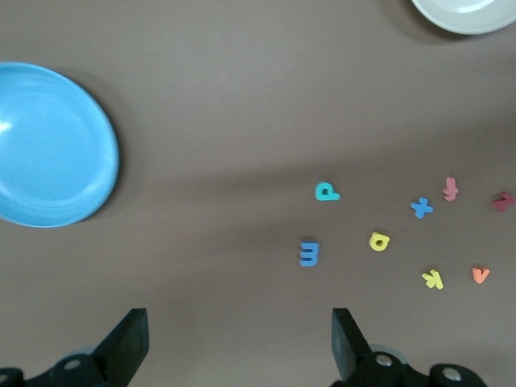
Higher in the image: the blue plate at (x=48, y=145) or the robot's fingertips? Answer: the blue plate at (x=48, y=145)
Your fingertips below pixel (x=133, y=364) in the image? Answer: no
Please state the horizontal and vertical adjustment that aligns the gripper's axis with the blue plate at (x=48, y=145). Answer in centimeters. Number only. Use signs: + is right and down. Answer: (-25.9, -10.7)
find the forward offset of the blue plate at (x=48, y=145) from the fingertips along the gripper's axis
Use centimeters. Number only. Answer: 23.9
